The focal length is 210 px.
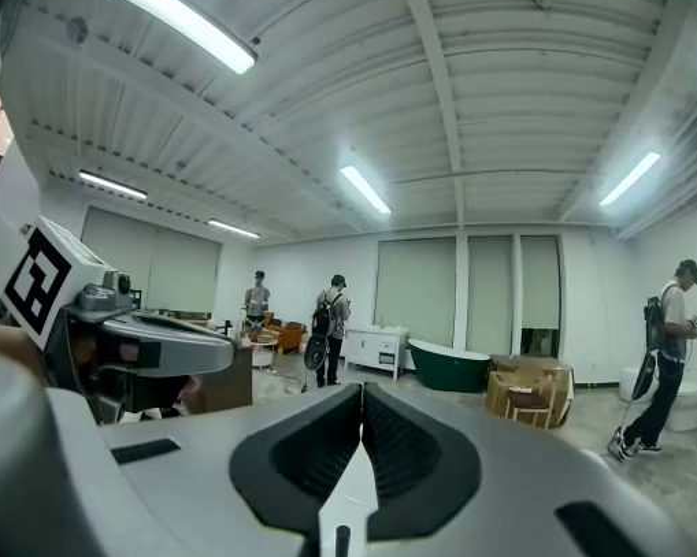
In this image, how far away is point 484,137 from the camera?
1564mm

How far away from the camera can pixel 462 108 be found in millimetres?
1324

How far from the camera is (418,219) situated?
3.54 meters

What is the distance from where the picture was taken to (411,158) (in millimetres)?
2111

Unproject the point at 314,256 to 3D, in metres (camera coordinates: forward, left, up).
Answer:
(4.843, 0.807, 0.515)

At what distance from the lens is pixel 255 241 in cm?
577.9

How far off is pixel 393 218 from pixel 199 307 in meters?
5.27

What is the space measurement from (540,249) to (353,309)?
364.6 cm

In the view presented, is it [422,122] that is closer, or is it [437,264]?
[422,122]

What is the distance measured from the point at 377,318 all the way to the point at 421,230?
74.54 inches

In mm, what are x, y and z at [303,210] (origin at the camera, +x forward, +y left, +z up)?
(3801, 862, 1290)

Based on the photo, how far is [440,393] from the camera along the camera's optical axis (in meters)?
2.49

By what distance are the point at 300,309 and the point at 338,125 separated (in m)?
3.93

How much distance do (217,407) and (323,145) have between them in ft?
8.92

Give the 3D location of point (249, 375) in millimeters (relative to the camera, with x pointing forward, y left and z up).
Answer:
(1700, 907, -872)

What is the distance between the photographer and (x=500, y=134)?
1456 mm

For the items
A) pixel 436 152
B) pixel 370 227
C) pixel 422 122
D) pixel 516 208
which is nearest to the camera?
pixel 422 122

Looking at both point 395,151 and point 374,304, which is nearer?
point 395,151

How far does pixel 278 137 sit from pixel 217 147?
83.1 cm

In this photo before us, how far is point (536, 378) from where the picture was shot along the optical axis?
4.828ft

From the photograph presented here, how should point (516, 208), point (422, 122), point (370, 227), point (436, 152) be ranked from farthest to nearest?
1. point (370, 227)
2. point (516, 208)
3. point (436, 152)
4. point (422, 122)

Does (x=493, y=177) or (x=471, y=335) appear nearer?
(x=493, y=177)

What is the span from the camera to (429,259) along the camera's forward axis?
3636mm
